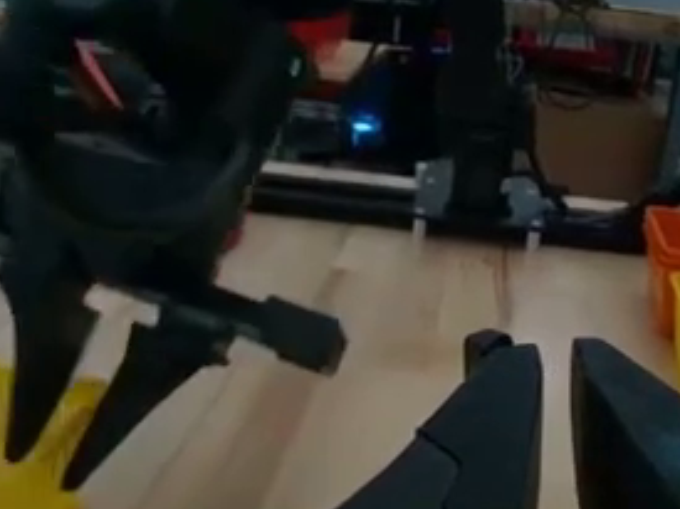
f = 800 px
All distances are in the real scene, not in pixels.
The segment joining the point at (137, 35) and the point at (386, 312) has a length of 35 cm.
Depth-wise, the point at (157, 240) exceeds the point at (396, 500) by 24 cm.
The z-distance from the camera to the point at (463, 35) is 66 cm.
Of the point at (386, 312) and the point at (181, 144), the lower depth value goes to the point at (181, 144).
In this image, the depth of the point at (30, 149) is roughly 29 cm.
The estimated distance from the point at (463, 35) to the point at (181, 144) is 40 cm.
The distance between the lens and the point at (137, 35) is 29 cm.
